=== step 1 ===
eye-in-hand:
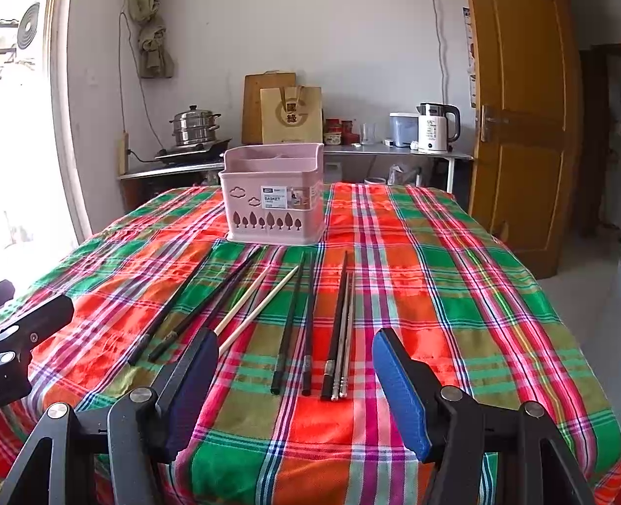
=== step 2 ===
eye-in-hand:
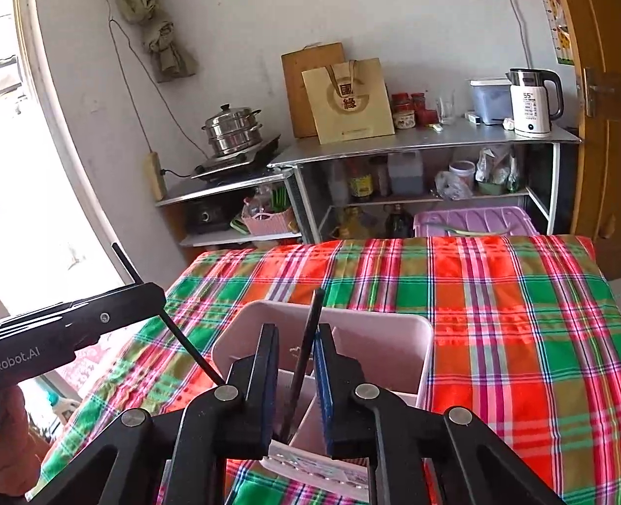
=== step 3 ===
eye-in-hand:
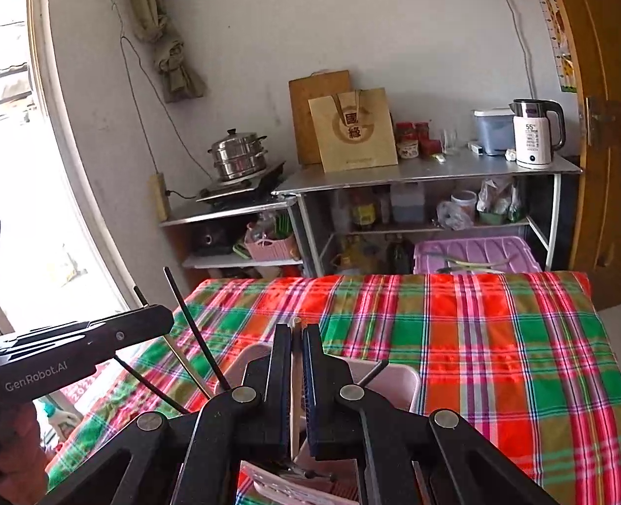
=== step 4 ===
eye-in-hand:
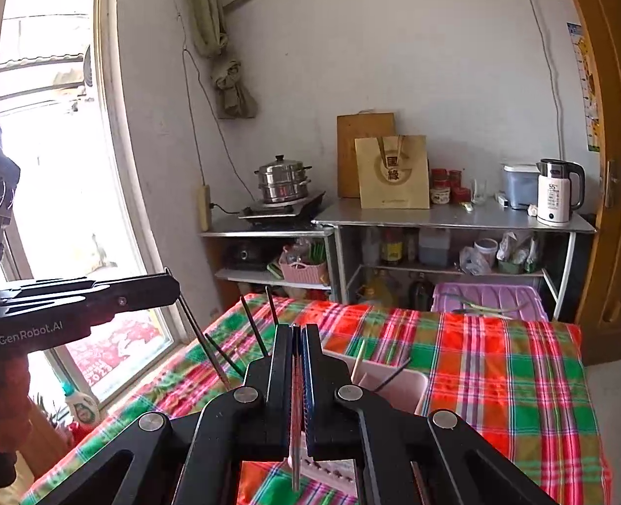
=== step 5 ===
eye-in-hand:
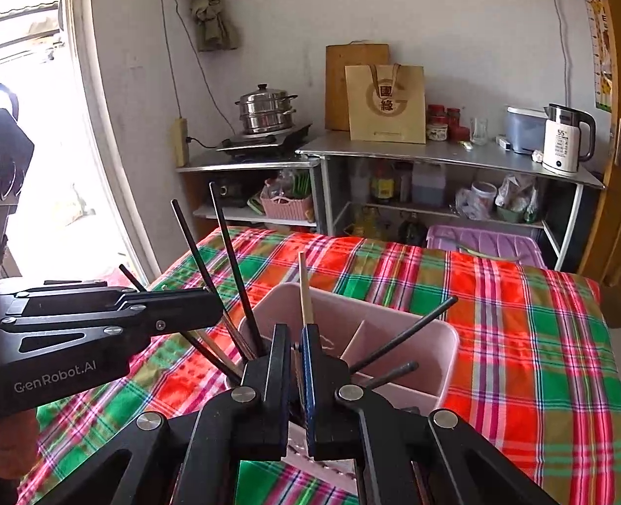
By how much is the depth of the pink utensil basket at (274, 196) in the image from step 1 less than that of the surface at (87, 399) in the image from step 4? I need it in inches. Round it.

19 inches

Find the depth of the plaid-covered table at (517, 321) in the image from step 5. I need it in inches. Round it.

14 inches

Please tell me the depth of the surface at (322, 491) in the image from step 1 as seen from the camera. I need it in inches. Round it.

5 inches

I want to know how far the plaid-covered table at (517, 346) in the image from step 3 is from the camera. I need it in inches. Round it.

13 inches

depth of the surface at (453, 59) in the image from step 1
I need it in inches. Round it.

56 inches

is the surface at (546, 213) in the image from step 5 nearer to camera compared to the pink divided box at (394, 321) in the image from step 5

Nope

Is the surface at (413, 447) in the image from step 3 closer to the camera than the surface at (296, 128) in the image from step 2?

Yep

